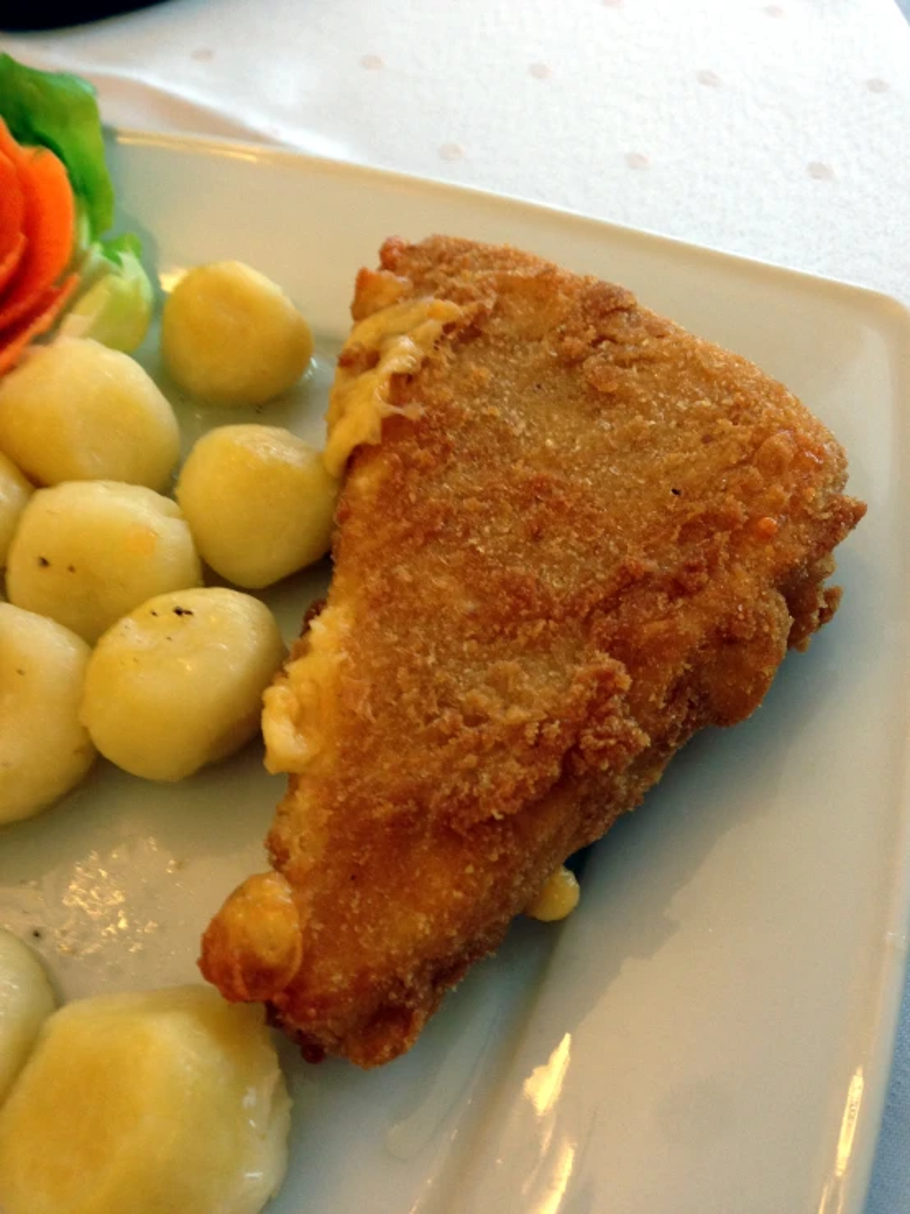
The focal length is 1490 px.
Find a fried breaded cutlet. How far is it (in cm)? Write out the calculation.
Pixel: (510, 618)
Edge pixels: (306, 1052), (654, 316)
Apparent size = √((654 − 306)² + (1052 − 316)²) = 814 px
Physical size ≈ 12.3 cm
Depth = focal length × physical size / apparent size = 1490 × 12.3 / 814 = 22.5 cm
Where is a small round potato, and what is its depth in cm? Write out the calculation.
Pixel: (181, 680)
Edge pixels: (102, 753), (265, 607)
Apparent size = √((265 − 102)² + (753 − 607)²) = 219 px
Physical size ≈ 3.4 cm
Depth = focal length × physical size / apparent size = 1490 × 3.4 / 219 = 23.1 cm
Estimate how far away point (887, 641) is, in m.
0.241
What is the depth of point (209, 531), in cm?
24.9
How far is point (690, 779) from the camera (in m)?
0.234
